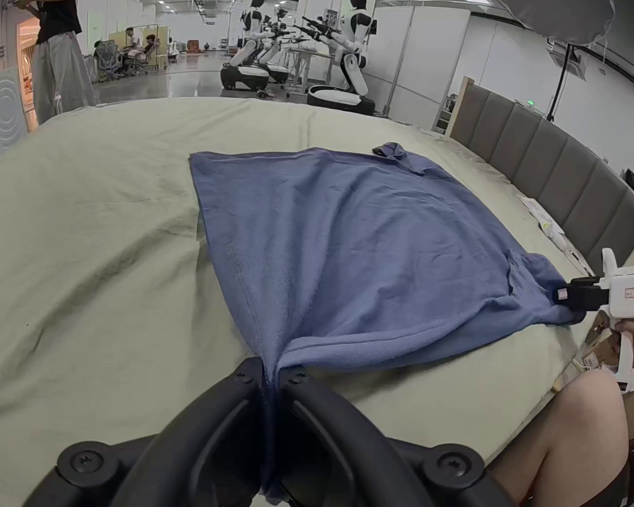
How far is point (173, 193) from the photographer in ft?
1.016

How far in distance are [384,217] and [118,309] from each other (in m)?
0.348

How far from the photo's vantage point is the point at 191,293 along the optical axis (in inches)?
8.23

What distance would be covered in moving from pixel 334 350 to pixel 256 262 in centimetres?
10.1

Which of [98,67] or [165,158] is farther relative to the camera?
[98,67]

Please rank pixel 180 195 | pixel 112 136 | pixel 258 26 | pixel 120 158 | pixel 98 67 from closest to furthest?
pixel 180 195 → pixel 120 158 → pixel 112 136 → pixel 258 26 → pixel 98 67

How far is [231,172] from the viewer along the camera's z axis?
1.213ft

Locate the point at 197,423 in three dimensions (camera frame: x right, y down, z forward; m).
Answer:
(-0.034, 0.053, 0.061)

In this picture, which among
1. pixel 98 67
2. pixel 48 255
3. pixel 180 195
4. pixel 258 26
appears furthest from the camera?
pixel 98 67

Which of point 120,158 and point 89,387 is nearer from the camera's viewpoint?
point 89,387

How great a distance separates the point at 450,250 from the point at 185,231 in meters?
0.345

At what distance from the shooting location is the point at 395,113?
318.9 centimetres

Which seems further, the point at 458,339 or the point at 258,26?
the point at 258,26

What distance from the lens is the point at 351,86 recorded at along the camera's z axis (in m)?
2.427

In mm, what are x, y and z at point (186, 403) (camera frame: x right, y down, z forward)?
(-87, 107, 143)

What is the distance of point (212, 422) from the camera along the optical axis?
0.063m

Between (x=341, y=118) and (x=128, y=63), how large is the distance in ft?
22.365

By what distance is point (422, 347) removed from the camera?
0.206 metres

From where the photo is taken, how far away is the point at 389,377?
202 millimetres

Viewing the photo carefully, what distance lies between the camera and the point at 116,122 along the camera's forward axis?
0.504 metres

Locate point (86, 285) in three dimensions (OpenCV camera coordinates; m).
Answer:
(-0.219, 0.033, 0.176)

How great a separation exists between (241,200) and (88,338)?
224 millimetres

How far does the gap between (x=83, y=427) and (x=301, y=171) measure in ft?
1.372
